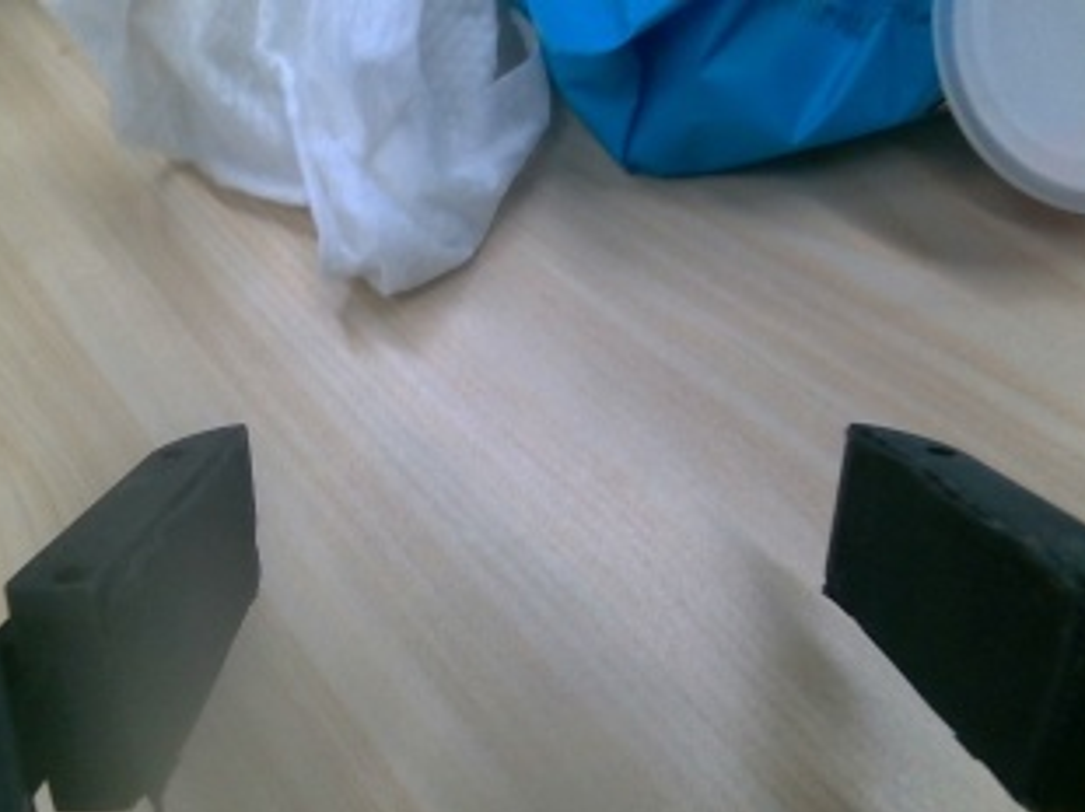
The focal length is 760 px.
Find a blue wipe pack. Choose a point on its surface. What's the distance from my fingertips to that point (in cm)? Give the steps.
Where the fingertips would meet: pixel (535, 463), depth ≈ 11.2 cm
Blue wipe pack: pixel (708, 85), depth ≈ 13.7 cm
Ahead = object depth - fingertip depth = 13.7 - 11.2 = 2.5 cm
Right of the fingertips ≈ 3.3 cm
Down from the fingertips ≈ -6.7 cm
Total distance = √(ahead² + right² + down²) = √(2.5² + 3.3² + (-6.7)²) = 7.9 cm
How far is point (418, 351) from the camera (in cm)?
14.8
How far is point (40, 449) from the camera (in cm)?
14.9
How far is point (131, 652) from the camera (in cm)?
6.7
